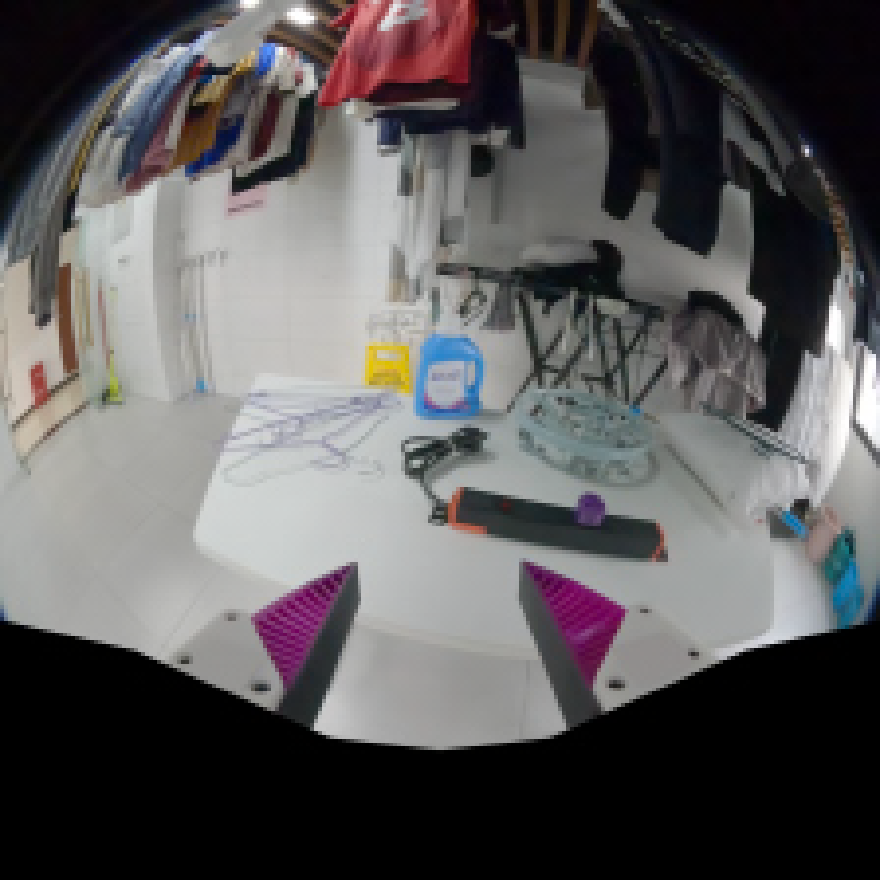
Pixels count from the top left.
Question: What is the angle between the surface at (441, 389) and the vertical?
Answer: ~0 deg

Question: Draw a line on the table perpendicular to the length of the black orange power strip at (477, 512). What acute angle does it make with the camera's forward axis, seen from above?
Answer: ~13 deg

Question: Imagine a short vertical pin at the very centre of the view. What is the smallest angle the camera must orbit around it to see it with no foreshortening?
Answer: ~29 deg

